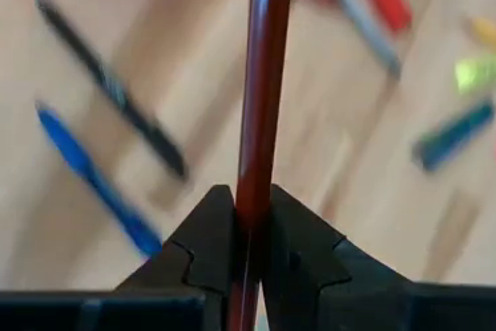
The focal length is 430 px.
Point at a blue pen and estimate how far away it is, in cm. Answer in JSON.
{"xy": [141, 233], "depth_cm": 26.2}
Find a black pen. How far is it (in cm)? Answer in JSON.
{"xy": [103, 75], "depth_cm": 26.5}
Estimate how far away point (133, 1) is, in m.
0.275
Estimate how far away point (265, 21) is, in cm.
7.6
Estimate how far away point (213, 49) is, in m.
0.287
